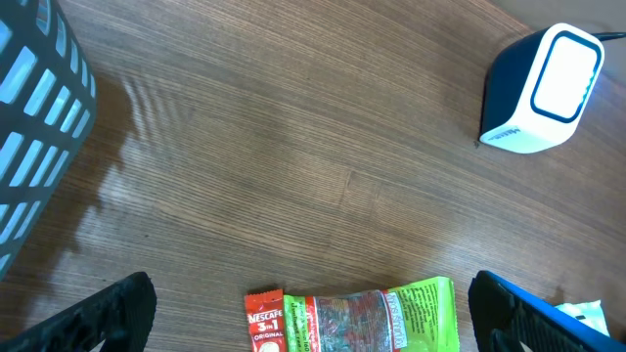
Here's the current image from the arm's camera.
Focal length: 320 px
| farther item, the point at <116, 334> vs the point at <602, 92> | The point at <602, 92> |
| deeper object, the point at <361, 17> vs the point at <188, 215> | The point at <361, 17> |
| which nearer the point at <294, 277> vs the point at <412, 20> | The point at <294, 277> |
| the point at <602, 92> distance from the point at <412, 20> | 12.9 inches |
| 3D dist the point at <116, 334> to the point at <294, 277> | 9.1 inches |
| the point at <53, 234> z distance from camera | 9.8 inches |
